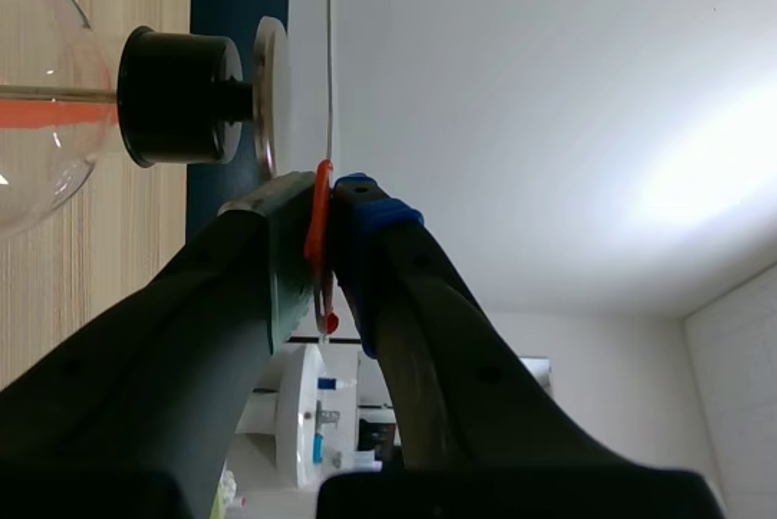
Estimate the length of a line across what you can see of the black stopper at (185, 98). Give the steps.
Physical size ≈ 3.4 cm
Endpoints: (185, 35), (185, 163)
Size in the image = 163 − 35 = 128 px
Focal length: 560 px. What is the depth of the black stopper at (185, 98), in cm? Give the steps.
Distance from the camera = focal length × physical size ÷ size in the image = 560 × 3.4 ÷ 128 = 14.9 cm
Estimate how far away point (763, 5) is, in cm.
112.6
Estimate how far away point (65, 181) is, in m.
0.157
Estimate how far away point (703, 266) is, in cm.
212.0
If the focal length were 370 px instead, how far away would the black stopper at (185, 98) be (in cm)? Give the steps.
Distance from the camera = focal length × physical size ÷ size in the image = 370 × 3.4 ÷ 128 = 9.8 cm
